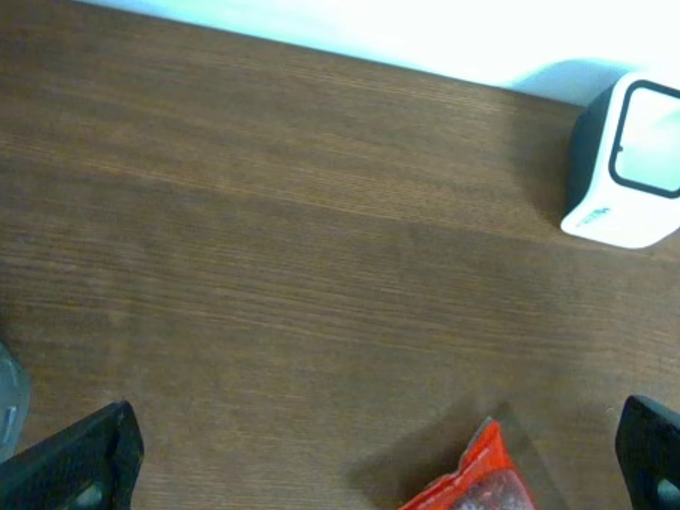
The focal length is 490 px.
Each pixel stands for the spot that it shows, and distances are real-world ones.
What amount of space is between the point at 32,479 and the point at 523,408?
0.371 m

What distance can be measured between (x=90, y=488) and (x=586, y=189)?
0.394 metres

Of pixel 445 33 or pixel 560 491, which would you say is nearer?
pixel 560 491

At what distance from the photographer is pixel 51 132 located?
397mm

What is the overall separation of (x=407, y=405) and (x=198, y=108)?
29.5 centimetres

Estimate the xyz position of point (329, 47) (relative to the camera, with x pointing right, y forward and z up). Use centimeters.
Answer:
(-0.9, 44.6, 19.0)

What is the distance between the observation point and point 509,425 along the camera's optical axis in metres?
0.373

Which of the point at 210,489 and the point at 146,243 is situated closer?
the point at 210,489

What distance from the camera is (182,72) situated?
16.69 inches

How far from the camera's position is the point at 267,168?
1.342 ft

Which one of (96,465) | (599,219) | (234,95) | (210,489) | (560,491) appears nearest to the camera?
(96,465)

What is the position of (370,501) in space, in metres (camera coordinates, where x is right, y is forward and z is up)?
(0.022, 0.348, -0.177)

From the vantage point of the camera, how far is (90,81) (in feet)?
1.354

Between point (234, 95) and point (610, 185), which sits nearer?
point (610, 185)

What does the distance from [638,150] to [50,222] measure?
45.6 centimetres

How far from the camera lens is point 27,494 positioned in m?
0.072

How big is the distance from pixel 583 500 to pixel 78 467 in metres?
0.397

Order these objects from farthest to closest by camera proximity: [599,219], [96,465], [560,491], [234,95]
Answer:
1. [234,95]
2. [599,219]
3. [560,491]
4. [96,465]

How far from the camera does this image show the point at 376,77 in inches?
17.48

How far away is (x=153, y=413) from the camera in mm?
351

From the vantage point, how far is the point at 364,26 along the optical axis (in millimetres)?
414

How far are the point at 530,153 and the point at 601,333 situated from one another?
17.4cm

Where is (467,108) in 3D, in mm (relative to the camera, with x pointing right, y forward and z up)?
(120, 447, 137)
